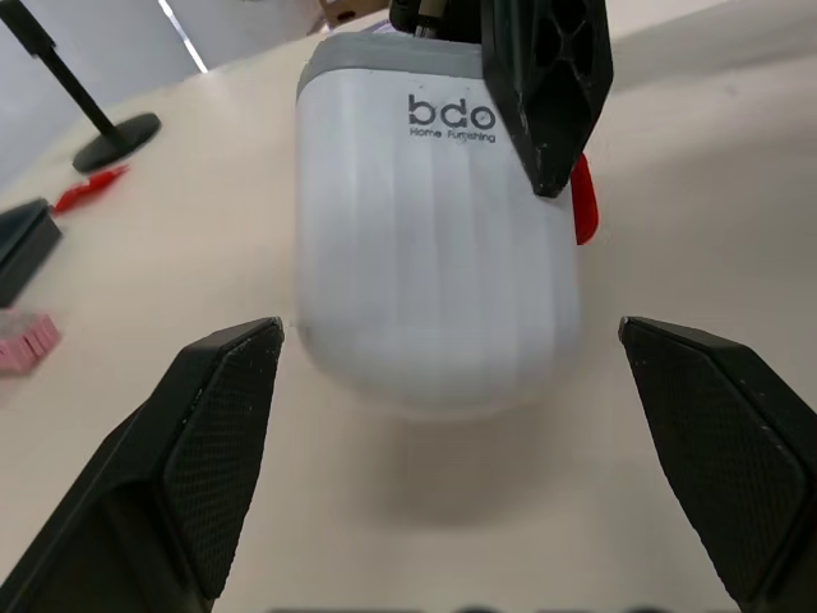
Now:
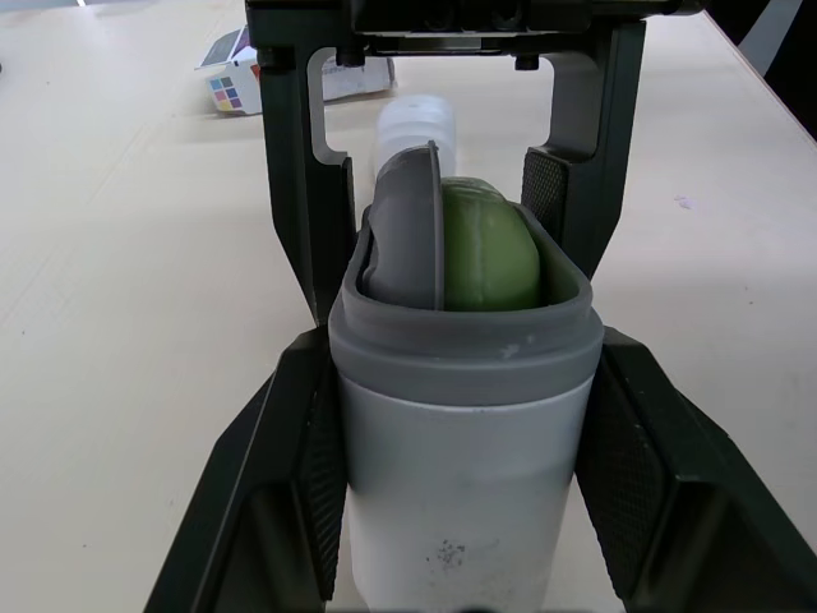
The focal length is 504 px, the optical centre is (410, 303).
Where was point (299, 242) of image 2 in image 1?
moved
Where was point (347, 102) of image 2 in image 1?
hidden
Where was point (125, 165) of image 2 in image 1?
[261, 154]
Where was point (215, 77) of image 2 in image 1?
hidden
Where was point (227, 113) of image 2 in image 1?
hidden
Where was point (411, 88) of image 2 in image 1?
hidden
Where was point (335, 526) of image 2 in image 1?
on the gripper
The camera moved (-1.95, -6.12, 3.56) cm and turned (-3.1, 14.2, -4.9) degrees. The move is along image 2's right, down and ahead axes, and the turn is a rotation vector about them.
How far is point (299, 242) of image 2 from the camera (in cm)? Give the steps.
Match in image 1: it moved, so can't triangulate
Depth ~ 11.1 cm
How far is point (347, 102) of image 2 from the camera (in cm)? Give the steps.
Match in image 1: hidden, so can't triangulate
Depth ~ 31.5 cm
